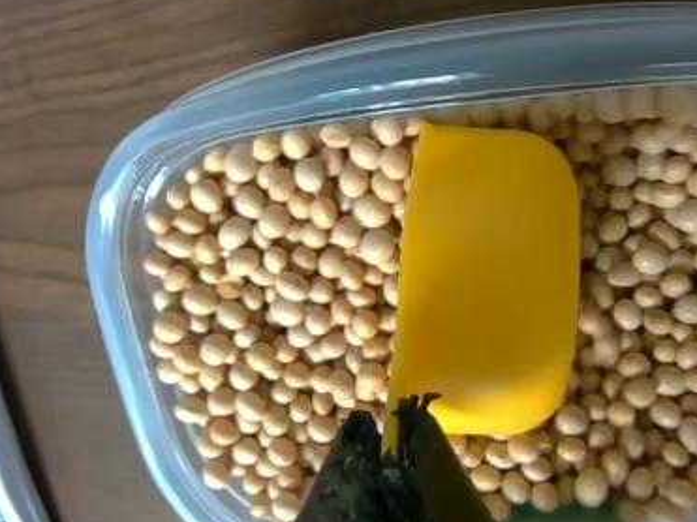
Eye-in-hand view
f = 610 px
Q: depth from camera for the yellow scoop at pixel x=487, y=280
(in inches) Reply in plain English.
A: Measured from the camera, the yellow scoop at pixel x=487, y=280 is 4 inches away.
Q: What distance separates point x=233, y=517 from the camera? (in inches) Reply in plain English.
A: The camera is separated from point x=233, y=517 by 6 inches.
Q: If you measured straight from point x=628, y=340 to point x=604, y=23 with a ruler, what would you get? (in inches) Reply in plain English.
A: As the crow flies, point x=628, y=340 to point x=604, y=23 is 3 inches.
Q: depth check: point x=470, y=47 beyond point x=628, y=340? (yes/no)
A: no
Q: the depth at point x=433, y=429? (in inches) Reply in plain English.
A: The range from the camera to point x=433, y=429 is 4 inches.
